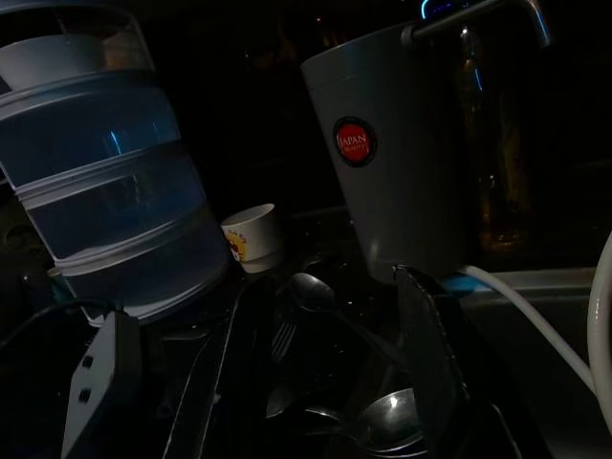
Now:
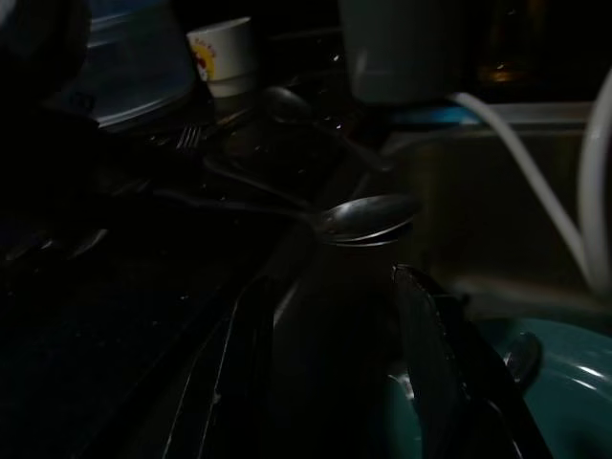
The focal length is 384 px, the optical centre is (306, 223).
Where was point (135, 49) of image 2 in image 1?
[178, 247]
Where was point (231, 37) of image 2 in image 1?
[259, 226]
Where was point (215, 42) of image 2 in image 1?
[245, 232]
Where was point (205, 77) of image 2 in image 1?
[238, 258]
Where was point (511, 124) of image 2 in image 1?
[519, 291]
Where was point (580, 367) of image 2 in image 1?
out of view
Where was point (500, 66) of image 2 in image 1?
[500, 238]
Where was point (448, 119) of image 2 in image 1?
[463, 287]
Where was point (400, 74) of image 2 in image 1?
[408, 258]
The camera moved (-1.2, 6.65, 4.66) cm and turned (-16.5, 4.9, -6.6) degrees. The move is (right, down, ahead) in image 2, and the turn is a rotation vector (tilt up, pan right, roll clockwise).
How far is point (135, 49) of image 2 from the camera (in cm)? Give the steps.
In image 1: (178, 247)
Lens distortion: small
Without the rotation = (178, 247) rotated by (16.5, -4.9, 6.6) degrees = (140, 116)
Shift in y = 116 - 49 = 67 px
Pixels from centre = 116 - 223 = -107 px
Depth = (focal length * move down - pixels from centre * move ahead) / shift = (384 * 6.65 - (-107) * 4.66) / 67 = (2553.6 - (-498.62)) / 67 = 3052.22 / 67 = 45.6 cm
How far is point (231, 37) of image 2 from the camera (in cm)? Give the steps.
In image 1: (259, 226)
Lens distortion: small
Without the rotation = (259, 226) rotated by (16.5, -4.9, 6.6) degrees = (229, 104)
Shift in y = 104 - 37 = 67 px
Pixels from centre = 104 - 223 = -119 px
Depth = (focal length * move down - pixels from centre * move ahead) / shift = (384 * 6.65 - (-119) * 4.66) / 67 = (2553.6 - (-554.54)) / 67 = 3108.14 / 67 = 46.4 cm
